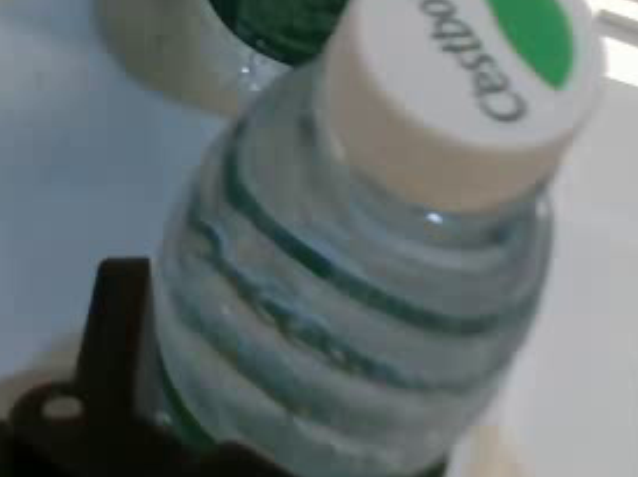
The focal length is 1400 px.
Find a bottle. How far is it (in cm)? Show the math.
Pixel: (357, 245)
Edges: (223, 136), (542, 276)
Size in pixels = sqrt((542 - 223)^2 + (276 - 136)^2) = 348 px
Actual size ≈ 5.0 cm
Depth = focal length * actual size / size in pixels = 1400 * 5.0 / 348 = 20.1 cm
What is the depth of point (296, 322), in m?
0.195
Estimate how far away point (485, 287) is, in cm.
19.1
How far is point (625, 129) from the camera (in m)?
0.296
